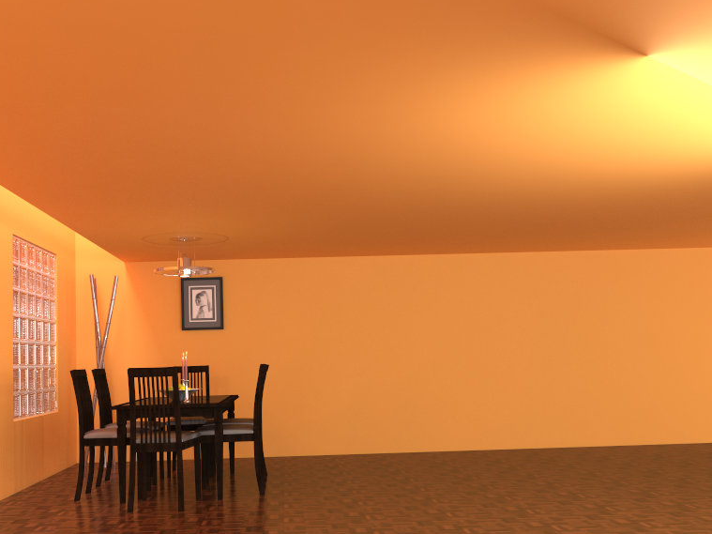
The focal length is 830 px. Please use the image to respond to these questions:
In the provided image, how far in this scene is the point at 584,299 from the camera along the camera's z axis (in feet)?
24.4

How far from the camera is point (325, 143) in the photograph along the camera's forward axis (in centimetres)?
349

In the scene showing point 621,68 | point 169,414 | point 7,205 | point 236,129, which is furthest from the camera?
point 7,205

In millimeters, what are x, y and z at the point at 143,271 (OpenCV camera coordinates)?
(-1842, 40, 7141)

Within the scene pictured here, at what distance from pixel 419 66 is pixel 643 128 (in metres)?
1.29

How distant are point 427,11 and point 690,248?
6.05m

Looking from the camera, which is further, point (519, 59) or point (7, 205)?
point (7, 205)

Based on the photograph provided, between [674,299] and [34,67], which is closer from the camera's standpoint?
[34,67]

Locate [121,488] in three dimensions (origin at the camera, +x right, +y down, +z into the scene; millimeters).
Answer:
(-1392, 1315, 4822)

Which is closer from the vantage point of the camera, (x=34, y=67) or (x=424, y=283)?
(x=34, y=67)

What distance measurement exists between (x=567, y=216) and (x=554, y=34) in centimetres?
329

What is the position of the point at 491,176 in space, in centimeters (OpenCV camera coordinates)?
(68, -45, 429)

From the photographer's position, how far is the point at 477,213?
5.36 m

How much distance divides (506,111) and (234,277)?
4407 mm

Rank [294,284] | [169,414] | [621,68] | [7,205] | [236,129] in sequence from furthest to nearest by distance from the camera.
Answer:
1. [294,284]
2. [7,205]
3. [169,414]
4. [236,129]
5. [621,68]

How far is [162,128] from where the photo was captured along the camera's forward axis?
3.17 meters

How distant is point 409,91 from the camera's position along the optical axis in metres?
2.87

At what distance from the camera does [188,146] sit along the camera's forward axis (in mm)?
3456

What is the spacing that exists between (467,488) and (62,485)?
276 centimetres

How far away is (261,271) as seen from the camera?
23.7 feet

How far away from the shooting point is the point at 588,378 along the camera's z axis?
7366 mm

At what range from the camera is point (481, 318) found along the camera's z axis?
735 cm

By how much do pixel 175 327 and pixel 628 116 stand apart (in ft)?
15.6
